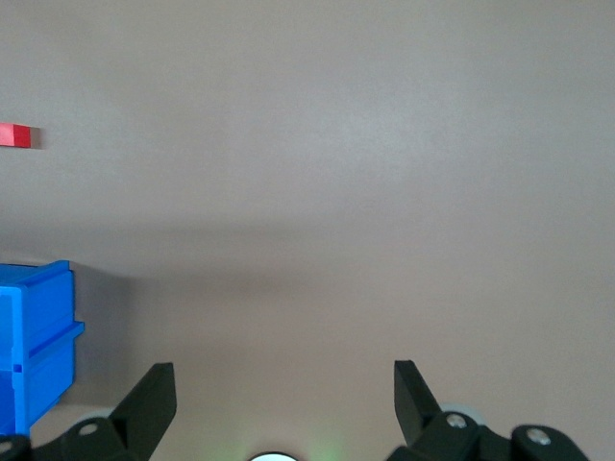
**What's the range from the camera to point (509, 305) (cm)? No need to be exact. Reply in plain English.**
Estimated at 67 cm.

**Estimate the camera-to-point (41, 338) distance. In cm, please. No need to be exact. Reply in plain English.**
It's 59 cm away.

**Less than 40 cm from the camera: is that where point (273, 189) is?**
No

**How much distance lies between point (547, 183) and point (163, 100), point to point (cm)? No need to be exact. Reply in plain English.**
67 cm

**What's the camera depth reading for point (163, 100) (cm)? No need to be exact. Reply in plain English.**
62 cm or so.

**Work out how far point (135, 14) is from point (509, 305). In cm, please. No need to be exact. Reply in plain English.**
About 82 cm apart.

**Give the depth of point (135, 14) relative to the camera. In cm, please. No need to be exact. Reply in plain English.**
Somewhere near 60 cm.

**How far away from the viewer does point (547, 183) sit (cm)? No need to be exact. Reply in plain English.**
That's 64 cm.

